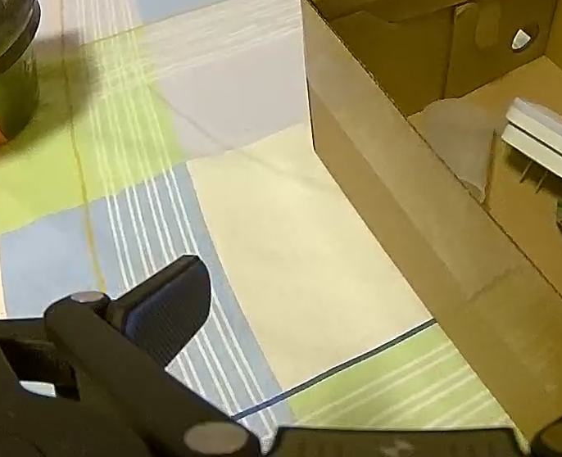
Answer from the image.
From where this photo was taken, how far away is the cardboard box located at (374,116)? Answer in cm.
27.4 cm
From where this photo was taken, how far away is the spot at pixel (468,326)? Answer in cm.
28.7 cm
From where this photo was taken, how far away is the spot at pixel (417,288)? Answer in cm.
33.8 cm
